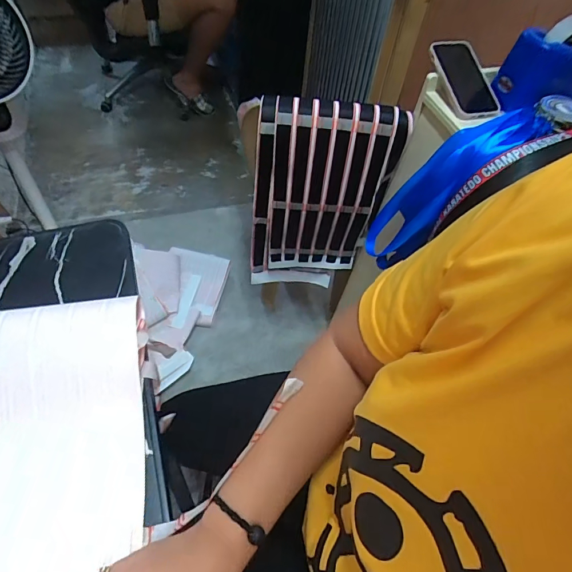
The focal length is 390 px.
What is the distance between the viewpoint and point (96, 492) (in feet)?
1.22

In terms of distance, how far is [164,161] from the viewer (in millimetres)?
1721

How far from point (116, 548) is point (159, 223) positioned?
1.23 m

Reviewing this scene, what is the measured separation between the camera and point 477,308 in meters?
0.21

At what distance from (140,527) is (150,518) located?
0.01m

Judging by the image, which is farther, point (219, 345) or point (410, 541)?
point (219, 345)

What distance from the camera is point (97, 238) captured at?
56.6cm

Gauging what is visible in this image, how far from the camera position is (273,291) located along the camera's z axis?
133.6 centimetres

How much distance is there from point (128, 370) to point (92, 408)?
5.0cm

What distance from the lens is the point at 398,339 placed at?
0.31m

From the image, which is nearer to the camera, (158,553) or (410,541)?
(410,541)

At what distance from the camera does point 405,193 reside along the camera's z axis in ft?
2.21

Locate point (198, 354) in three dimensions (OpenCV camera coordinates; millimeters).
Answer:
(-264, 207, 1173)

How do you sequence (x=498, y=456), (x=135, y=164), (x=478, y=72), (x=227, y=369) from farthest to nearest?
(x=135, y=164), (x=227, y=369), (x=478, y=72), (x=498, y=456)

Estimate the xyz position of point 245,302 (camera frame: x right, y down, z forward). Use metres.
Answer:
(-0.141, 0.056, 1.334)

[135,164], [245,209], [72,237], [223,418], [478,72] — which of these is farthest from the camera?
[135,164]

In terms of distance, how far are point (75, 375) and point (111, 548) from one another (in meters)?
0.17

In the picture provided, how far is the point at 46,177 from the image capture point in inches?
61.54

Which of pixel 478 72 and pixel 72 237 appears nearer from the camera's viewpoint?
pixel 72 237

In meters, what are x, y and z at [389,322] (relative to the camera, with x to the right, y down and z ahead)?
(0.083, 0.030, 0.312)

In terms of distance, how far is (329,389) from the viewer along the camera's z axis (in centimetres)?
36.9

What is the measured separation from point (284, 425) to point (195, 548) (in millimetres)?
120

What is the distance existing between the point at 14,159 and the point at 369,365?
41.24 inches
